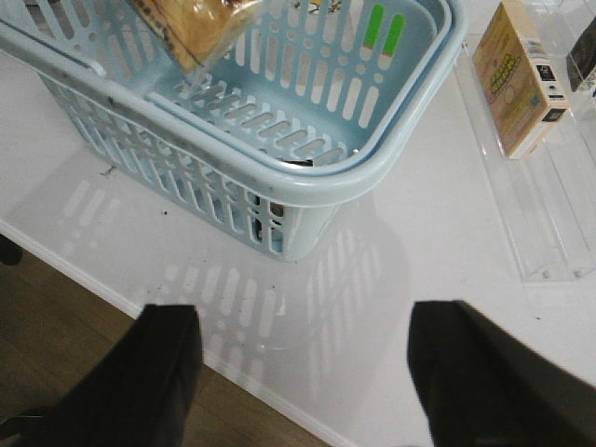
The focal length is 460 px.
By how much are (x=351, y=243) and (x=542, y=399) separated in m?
0.37

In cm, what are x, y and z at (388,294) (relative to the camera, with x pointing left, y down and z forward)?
(-8.5, 7.5, 41.8)

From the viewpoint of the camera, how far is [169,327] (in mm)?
99

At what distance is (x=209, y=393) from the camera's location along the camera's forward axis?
1038 millimetres

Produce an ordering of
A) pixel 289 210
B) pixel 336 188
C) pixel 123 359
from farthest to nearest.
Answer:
1. pixel 289 210
2. pixel 336 188
3. pixel 123 359

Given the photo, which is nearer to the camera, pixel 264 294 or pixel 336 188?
pixel 336 188

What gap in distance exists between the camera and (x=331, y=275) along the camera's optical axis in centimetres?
42.2

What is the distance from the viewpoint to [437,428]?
93mm

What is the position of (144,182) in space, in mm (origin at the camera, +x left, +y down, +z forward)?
(142, -29, 436)

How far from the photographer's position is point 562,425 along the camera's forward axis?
0.221 feet

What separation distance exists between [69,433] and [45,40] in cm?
28.0

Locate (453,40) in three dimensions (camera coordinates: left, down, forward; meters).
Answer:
(-0.108, -0.117, 0.314)

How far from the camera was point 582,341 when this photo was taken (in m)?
0.41

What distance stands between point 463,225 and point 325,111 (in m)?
0.18

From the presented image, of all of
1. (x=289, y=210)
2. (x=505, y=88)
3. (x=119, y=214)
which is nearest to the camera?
(x=289, y=210)

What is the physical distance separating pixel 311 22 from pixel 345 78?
59 millimetres

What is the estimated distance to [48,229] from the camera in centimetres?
42.0

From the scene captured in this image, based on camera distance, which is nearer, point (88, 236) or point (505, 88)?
point (88, 236)

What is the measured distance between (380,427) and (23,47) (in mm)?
365

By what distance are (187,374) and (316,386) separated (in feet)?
0.98

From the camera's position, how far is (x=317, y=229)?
357 millimetres

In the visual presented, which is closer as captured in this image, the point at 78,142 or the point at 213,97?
the point at 78,142

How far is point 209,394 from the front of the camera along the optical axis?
3.396 ft
